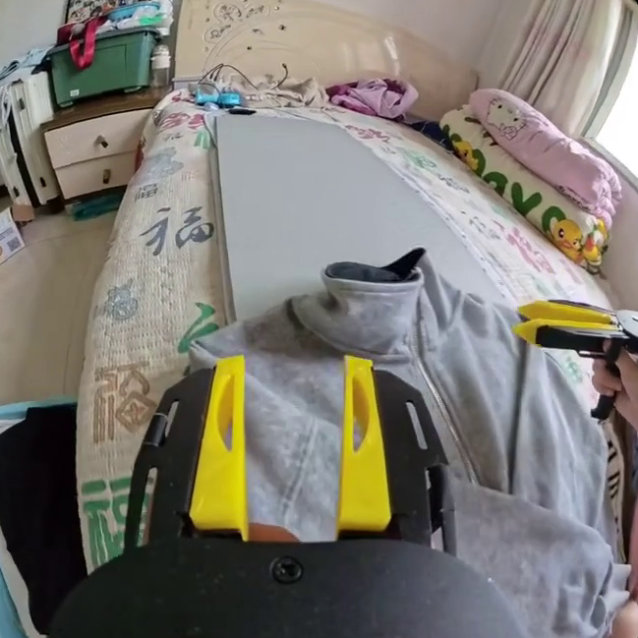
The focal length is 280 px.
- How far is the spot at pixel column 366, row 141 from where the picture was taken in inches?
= 38.8
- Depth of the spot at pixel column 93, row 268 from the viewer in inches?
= 38.4
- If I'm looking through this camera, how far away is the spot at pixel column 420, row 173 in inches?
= 34.5
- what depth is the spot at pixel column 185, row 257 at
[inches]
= 14.7
